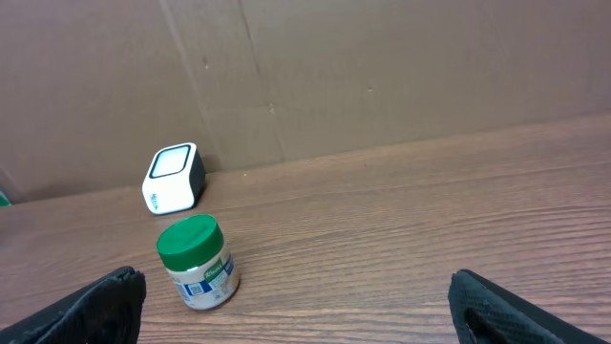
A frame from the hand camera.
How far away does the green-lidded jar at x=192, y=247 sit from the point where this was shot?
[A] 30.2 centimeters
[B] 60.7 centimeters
A
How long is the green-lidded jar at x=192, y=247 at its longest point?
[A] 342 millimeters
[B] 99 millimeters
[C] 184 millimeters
B
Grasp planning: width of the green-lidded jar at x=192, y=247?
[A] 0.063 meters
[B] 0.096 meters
A
